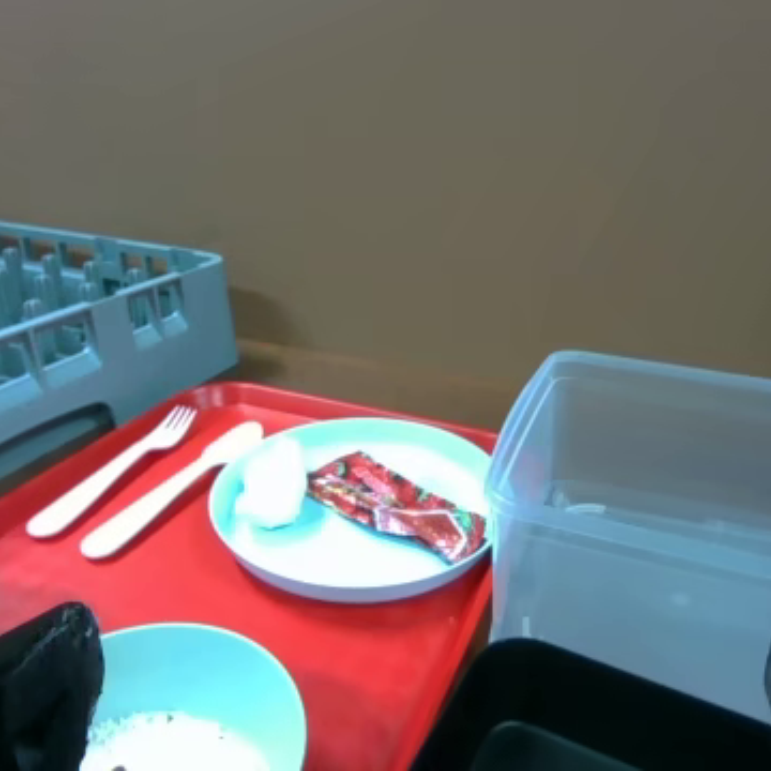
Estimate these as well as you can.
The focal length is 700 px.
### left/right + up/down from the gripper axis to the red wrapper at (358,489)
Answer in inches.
Left by 2.0 in, down by 6.9 in.

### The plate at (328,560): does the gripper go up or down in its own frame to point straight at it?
Down.

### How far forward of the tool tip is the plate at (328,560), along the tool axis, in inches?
9.6 in.

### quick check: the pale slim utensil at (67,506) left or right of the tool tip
Left.

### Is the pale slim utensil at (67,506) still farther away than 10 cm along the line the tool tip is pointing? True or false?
True.

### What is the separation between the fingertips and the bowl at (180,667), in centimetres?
22.9 cm.

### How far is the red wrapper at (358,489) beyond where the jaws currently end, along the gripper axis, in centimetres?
30.6 cm.

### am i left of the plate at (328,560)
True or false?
False.

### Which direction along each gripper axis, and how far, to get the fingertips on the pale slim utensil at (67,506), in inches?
Left by 9.0 in, down by 6.9 in, forward by 11.1 in.

